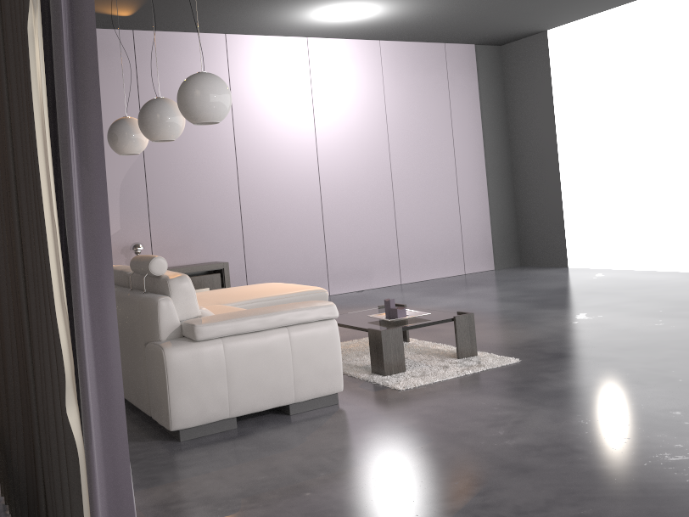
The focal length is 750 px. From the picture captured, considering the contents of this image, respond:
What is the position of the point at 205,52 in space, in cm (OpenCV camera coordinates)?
(-149, -221, 794)

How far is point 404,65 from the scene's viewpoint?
920 cm

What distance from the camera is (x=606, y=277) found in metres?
8.19

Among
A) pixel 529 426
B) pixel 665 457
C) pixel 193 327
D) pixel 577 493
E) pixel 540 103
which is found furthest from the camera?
pixel 540 103

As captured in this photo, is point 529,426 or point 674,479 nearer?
point 674,479

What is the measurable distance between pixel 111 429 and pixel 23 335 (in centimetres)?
36

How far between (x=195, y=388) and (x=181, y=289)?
20.5 inches

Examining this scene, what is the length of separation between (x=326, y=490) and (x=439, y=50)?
7625 millimetres

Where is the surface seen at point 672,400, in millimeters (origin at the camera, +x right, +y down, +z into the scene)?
(1520, 654, 3524)

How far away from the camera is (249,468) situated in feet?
10.3

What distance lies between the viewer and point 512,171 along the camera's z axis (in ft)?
33.2

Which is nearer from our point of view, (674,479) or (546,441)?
(674,479)

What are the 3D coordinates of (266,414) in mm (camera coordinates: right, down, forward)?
(-401, 794, 3923)

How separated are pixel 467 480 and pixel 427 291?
18.3ft

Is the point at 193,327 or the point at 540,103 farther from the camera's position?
the point at 540,103

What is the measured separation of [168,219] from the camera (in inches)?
307

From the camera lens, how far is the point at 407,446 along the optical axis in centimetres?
323

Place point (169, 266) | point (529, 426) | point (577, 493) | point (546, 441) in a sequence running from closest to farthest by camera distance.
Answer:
point (577, 493) < point (546, 441) < point (529, 426) < point (169, 266)

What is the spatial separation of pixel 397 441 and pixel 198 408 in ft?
3.16

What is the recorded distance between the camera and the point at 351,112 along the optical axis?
885cm

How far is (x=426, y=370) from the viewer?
4.51m

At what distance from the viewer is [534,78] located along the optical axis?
9.54m

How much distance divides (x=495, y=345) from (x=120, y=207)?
4.20 metres
